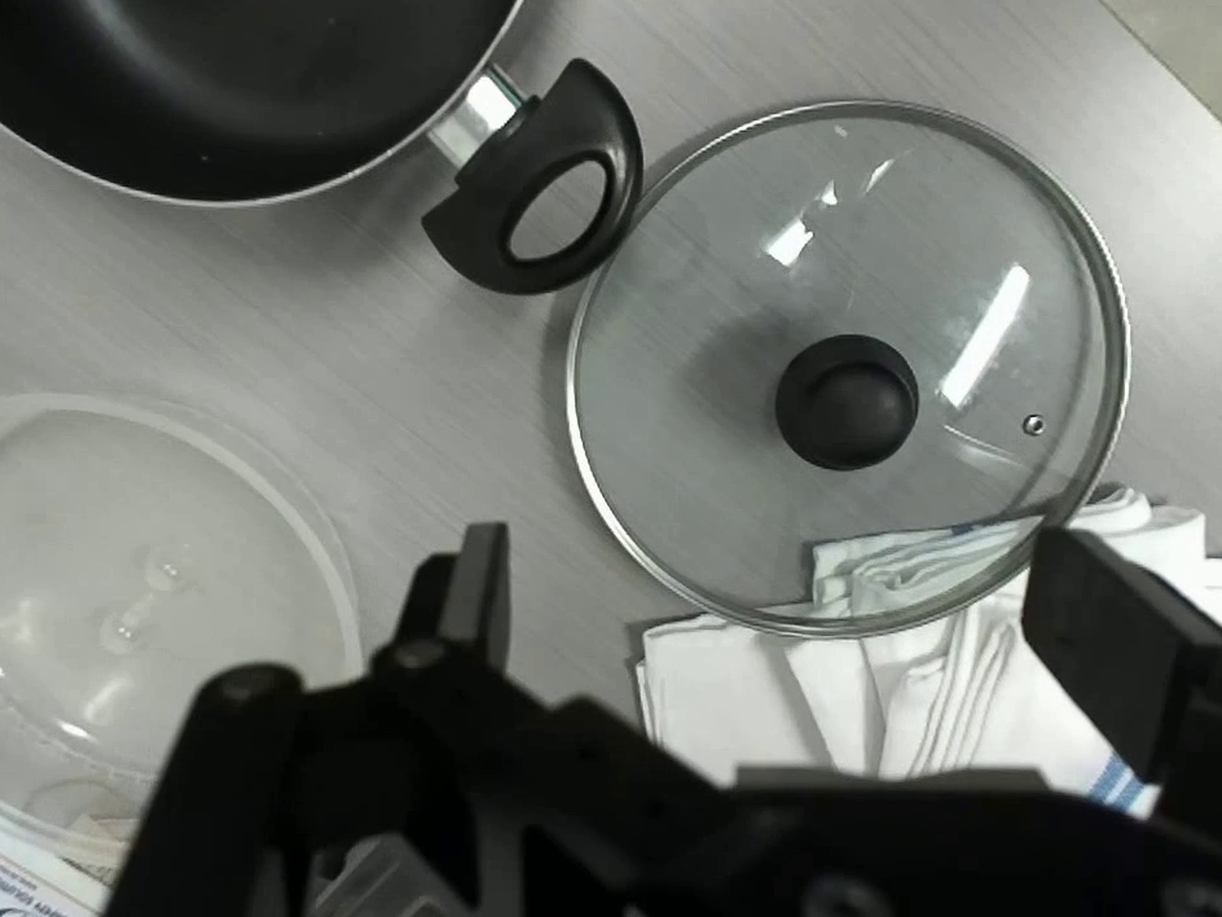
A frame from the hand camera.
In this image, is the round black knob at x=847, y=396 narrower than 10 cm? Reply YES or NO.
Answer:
YES
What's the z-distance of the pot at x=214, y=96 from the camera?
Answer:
41.7 cm
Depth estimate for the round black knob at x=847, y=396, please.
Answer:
38.9 cm
